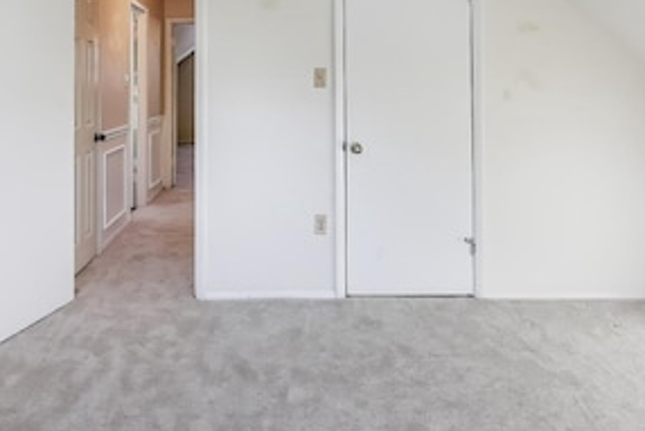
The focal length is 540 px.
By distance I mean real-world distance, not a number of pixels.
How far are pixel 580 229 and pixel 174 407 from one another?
7.82ft

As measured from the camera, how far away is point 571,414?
2250 mm

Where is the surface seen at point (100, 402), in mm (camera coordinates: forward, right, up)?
(2130, -852, -677)

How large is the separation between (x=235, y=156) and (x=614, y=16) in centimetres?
212

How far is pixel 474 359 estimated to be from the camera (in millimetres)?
2614

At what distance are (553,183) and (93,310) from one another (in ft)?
8.61

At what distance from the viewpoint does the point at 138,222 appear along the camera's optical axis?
4804mm

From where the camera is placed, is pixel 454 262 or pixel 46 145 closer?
pixel 46 145

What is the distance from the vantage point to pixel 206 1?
109 inches

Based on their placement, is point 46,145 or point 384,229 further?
point 384,229

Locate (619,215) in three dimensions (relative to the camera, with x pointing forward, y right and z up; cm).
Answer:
(327, 164, 5)

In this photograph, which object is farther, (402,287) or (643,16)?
(402,287)

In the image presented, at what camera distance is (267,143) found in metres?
3.02

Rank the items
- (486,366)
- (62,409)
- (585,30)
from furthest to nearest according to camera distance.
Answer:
(585,30)
(486,366)
(62,409)

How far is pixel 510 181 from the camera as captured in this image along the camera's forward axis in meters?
3.18

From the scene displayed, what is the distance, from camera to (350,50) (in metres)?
2.94

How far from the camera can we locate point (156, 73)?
6.00m

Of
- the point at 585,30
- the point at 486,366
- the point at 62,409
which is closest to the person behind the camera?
the point at 62,409

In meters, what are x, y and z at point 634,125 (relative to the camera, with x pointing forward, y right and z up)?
(3.17, 1.73, 0.55)

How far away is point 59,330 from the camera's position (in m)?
2.67

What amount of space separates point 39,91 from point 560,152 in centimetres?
283

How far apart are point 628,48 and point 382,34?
53.0 inches

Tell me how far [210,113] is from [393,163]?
107cm
